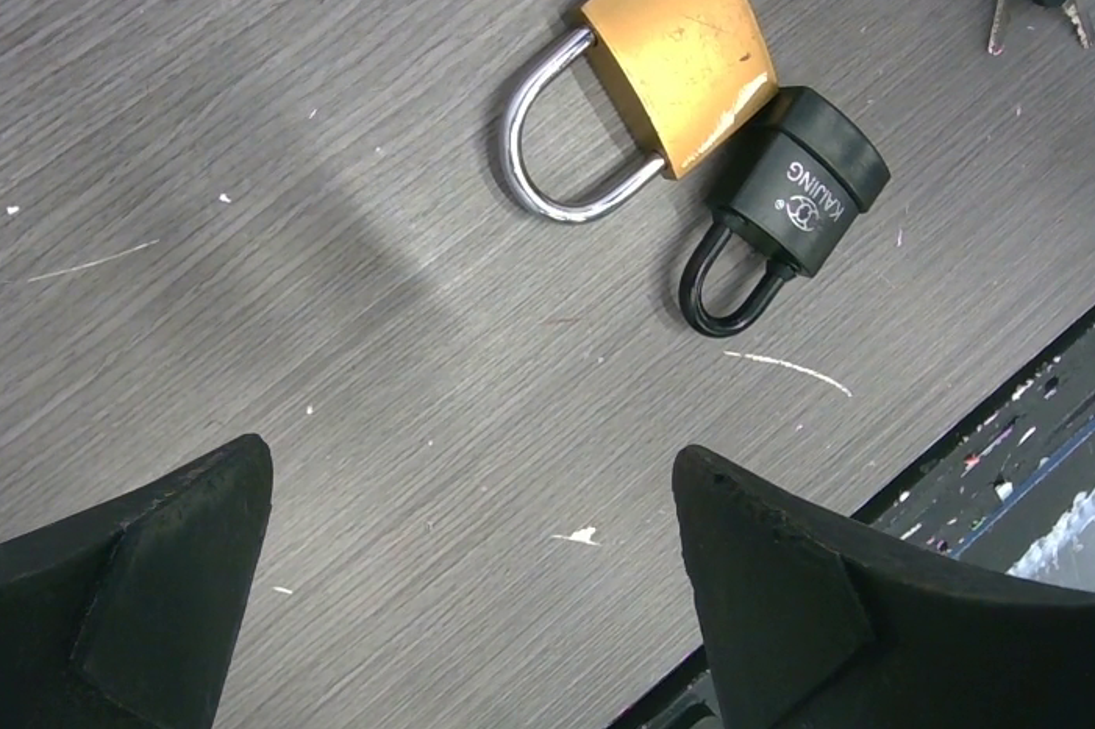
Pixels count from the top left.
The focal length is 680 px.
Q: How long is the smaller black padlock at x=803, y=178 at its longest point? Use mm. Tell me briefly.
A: Best guess, 86 mm.
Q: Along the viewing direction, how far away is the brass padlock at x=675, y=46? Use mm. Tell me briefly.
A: Estimated at 217 mm.
